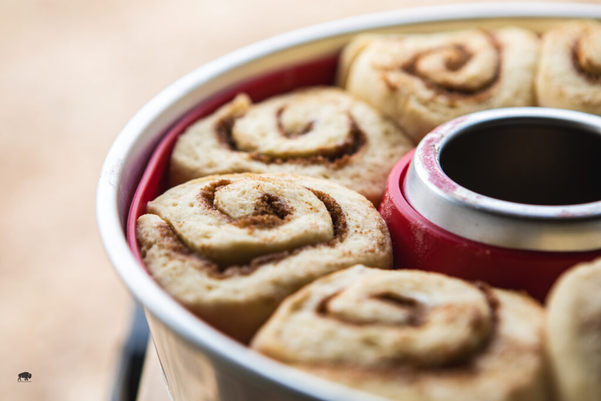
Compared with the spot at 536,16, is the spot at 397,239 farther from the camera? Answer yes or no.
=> No.
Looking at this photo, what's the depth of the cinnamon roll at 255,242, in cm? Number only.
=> 28
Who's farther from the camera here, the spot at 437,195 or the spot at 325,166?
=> spot at 325,166
